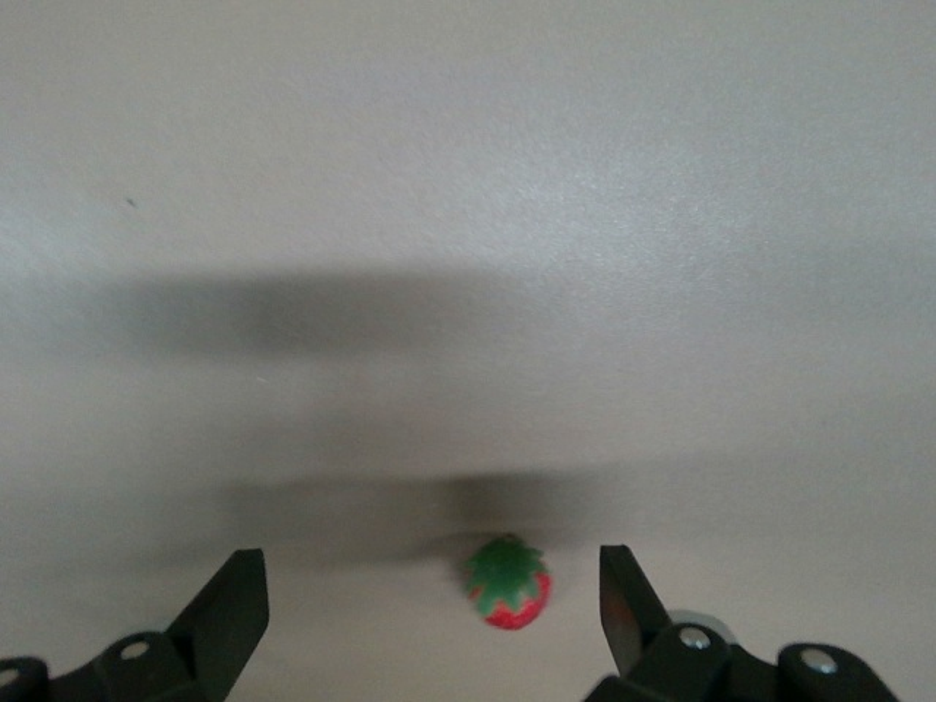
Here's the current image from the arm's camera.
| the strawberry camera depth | 20 centimetres |
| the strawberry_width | 3 centimetres |
